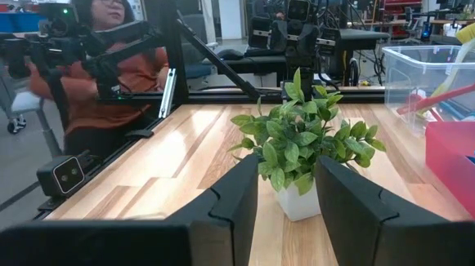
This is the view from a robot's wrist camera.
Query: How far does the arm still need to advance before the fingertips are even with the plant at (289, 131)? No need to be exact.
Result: Looks like 17cm.
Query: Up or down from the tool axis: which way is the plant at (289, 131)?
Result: Move the gripper down.
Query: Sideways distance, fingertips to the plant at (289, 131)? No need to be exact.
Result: My estimate is 2cm to the right.
